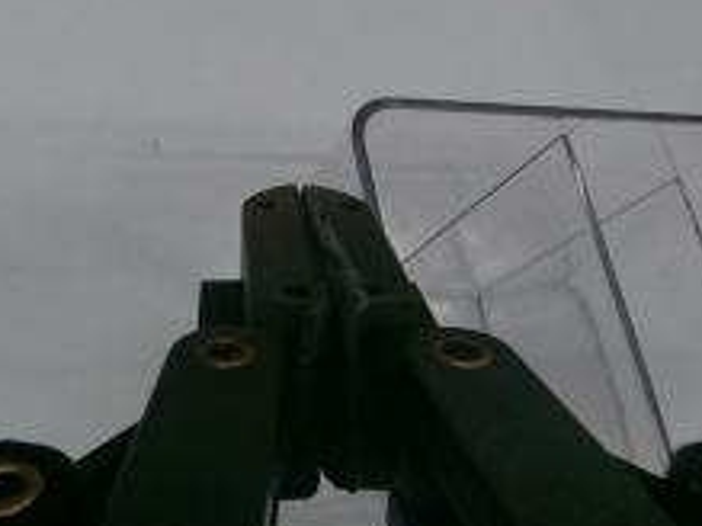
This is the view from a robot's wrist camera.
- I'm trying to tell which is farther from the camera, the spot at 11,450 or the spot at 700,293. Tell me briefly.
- The spot at 700,293 is further.
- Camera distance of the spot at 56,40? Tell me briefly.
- Depth: 0.202 metres.
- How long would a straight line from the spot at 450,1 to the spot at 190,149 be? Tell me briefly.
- It comes to 0.127 metres.
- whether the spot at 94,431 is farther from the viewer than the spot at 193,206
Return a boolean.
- False
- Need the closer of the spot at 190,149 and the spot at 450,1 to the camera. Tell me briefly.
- The spot at 190,149 is the nearer one.
